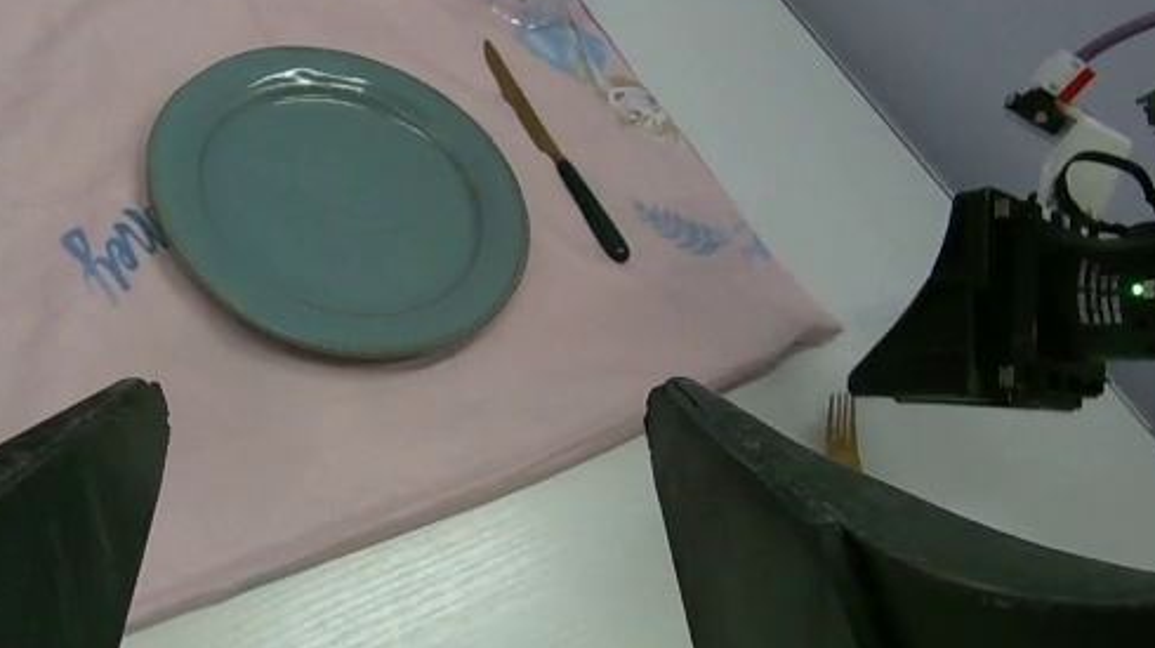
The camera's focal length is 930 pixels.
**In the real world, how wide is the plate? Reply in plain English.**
Somewhere near 21.7 cm.

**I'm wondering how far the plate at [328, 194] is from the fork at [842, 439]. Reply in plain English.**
~34.7 cm

